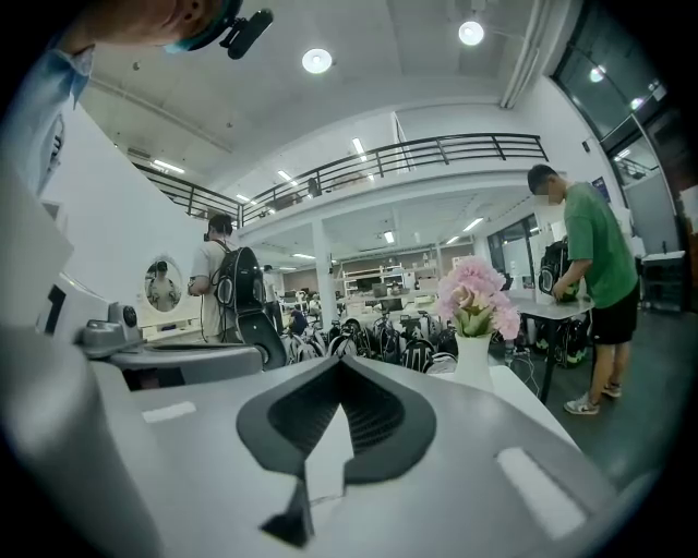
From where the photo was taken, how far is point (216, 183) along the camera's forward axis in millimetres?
4364

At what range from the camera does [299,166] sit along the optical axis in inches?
204.17

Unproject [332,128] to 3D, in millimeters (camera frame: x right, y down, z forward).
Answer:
(-362, -3555, 3139)

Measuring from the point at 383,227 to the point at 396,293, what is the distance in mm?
2227

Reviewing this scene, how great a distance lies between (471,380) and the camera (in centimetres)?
20.2

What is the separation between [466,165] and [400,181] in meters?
1.18

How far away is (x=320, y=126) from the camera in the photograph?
3.12 metres

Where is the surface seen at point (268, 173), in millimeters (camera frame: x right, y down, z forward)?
(-2956, -3873, 5275)

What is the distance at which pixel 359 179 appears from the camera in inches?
119.25

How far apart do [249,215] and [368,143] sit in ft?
14.19

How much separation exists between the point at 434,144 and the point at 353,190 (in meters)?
1.96

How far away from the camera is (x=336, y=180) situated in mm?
3308

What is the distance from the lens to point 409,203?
2.70 meters

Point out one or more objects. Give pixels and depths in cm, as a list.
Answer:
- white vase (471, 363): 20.8 cm

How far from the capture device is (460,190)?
222.0cm

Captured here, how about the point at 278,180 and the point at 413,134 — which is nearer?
the point at 413,134

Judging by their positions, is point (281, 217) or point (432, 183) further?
point (281, 217)

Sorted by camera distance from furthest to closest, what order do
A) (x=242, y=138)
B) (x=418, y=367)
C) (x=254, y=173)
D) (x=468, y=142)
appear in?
1. (x=254, y=173)
2. (x=242, y=138)
3. (x=468, y=142)
4. (x=418, y=367)
